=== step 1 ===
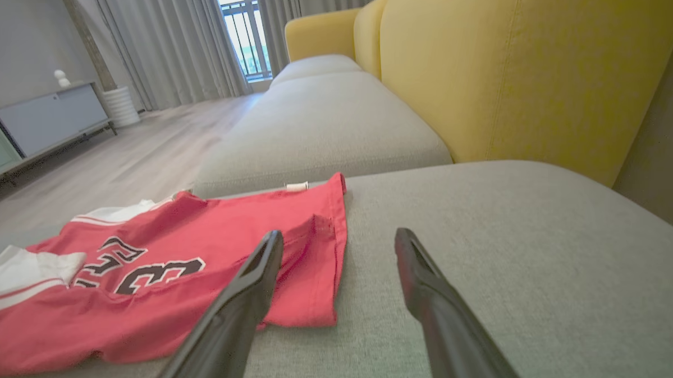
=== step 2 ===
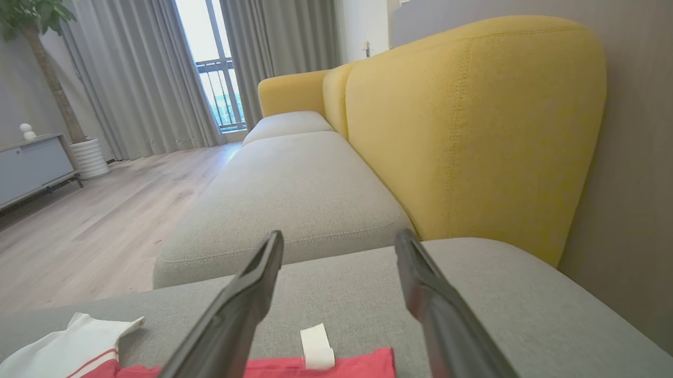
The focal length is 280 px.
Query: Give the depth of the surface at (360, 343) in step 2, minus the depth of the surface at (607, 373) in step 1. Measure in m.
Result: 0.11m
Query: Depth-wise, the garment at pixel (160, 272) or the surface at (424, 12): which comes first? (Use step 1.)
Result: the garment at pixel (160, 272)
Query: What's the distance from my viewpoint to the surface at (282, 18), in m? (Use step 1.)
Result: 3.18m
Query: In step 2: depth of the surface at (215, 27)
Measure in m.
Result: 3.27m
